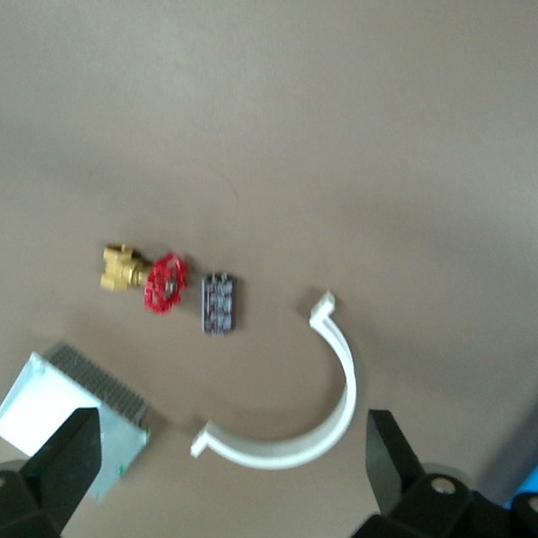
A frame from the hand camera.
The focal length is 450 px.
Prompt: If the photo were rotated 90 degrees clockwise, which would be further right: the white clip at 334,426 or the small dark block at 219,302?
Response: the small dark block

Prompt: If the next step is backing off from the brass valve at 144,276, which way, right or left in the camera image, should the gripper head?
Response: right

Prompt: If the aim is to nudge the white clip at 334,426 so it ends up nearer the brass valve at 144,276, should the gripper contact the white clip at 334,426 on its right or left side from the camera's perspective?
Response: right

Prompt: If this photo were mirrored horizontally, which would appear on the left, the small dark block at 219,302 or the white clip at 334,426?
Response: the white clip

